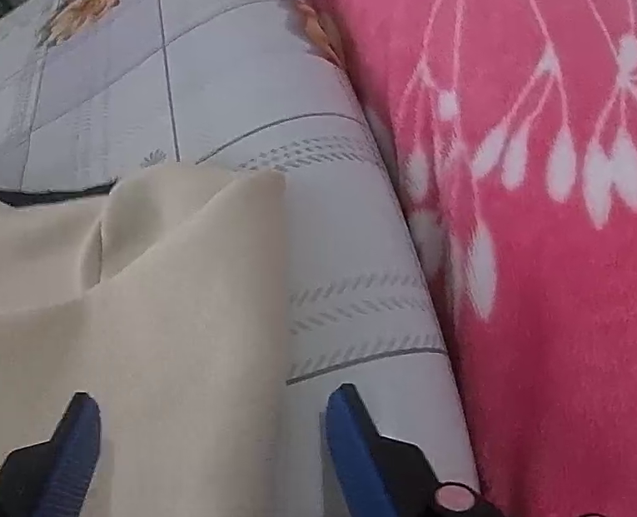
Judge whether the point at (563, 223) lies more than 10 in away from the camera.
no
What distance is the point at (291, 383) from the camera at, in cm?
14.0 cm
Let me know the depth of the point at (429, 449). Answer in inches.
5.0 in
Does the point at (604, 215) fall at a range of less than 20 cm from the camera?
yes
